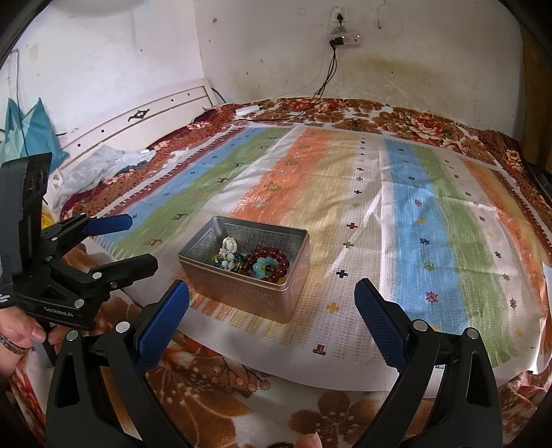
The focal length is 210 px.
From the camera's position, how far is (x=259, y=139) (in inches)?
30.17

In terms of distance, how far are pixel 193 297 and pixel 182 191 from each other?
1.080ft

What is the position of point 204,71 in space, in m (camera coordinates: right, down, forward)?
(-0.513, -1.125, 1.184)

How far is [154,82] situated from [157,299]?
1.262 m

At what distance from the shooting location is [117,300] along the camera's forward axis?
0.206 meters

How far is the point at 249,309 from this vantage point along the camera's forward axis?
0.784 feet

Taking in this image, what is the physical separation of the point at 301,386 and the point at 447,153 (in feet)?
2.989

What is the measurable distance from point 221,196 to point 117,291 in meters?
0.306

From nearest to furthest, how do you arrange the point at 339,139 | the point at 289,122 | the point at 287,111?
1. the point at 339,139
2. the point at 289,122
3. the point at 287,111

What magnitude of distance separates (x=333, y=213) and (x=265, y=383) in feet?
1.009

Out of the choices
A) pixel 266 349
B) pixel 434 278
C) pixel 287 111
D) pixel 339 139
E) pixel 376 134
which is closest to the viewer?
pixel 266 349

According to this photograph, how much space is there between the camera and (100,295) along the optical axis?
9.1 cm

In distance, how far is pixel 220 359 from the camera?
20.3cm

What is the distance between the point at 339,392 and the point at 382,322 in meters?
0.147

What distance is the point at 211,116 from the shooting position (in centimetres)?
112.3

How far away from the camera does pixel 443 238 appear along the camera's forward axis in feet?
0.987

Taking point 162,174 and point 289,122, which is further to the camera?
point 289,122

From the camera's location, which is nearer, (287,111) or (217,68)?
(287,111)

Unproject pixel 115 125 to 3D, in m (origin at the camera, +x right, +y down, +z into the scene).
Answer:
(-0.809, -0.508, 0.760)

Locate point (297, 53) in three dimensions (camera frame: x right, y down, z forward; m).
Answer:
(0.128, -0.984, 0.906)

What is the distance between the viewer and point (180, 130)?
3.306ft

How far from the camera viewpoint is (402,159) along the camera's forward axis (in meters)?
0.556

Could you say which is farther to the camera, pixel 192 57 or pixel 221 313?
pixel 192 57
